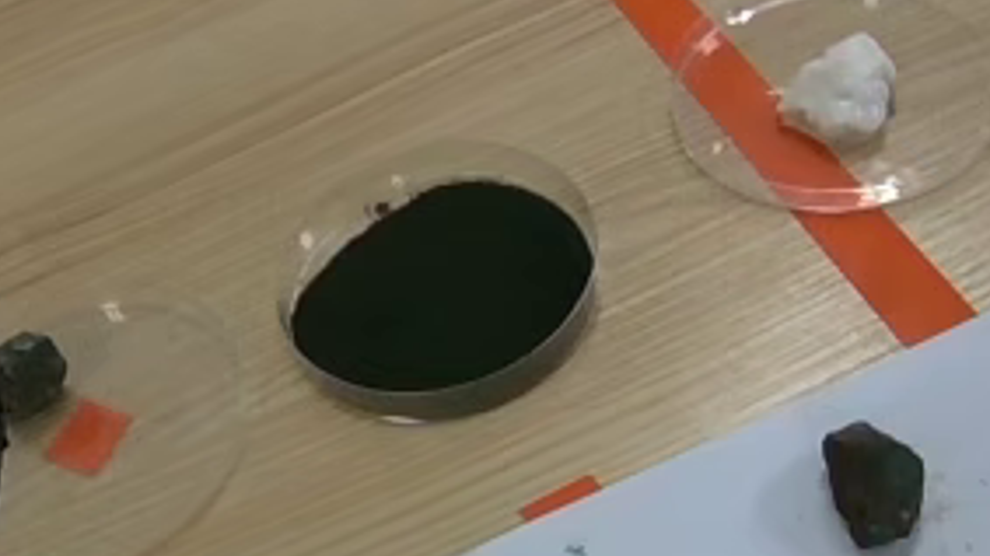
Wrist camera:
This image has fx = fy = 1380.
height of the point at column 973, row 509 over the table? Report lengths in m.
around 0.000 m

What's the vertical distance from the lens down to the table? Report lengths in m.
around 0.283 m

